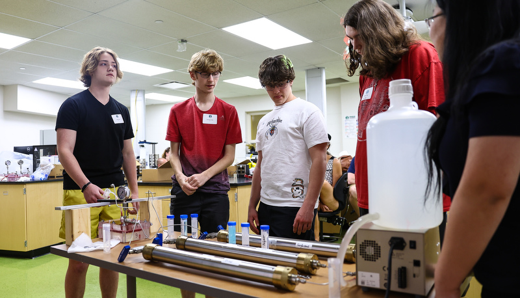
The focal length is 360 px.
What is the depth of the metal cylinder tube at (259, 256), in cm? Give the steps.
Endpoints: (176, 238), (324, 266)
True size ≈ 38.2 cm
Size in the image = √((324 - 176)² + (266 - 238)²) = 151 px
Distance from the camera = focal length × true size / size in the image = 360 × 38.2 / 151 = 91.1 cm
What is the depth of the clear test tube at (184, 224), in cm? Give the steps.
Endpoints: (183, 214), (183, 235)
True size ≈ 8.0 cm
Size in the image = 235 - 214 = 21 px
Distance from the camera = focal length × true size / size in the image = 360 × 8.0 / 21 = 137.1 cm
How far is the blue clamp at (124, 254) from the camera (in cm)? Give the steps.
Endpoints: (129, 245), (118, 262)
True size ≈ 5.8 cm
Size in the image = √((129 - 118)² + (262 - 245)²) = 20 px
Distance from the camera = focal length × true size / size in the image = 360 × 5.8 / 20 = 104.4 cm
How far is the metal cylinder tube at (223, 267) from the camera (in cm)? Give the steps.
Endpoints: (143, 247), (303, 281)
True size ≈ 38.9 cm
Size in the image = √((303 - 143)² + (281 - 247)²) = 164 px
Distance from the camera = focal length × true size / size in the image = 360 × 38.9 / 164 = 85.4 cm
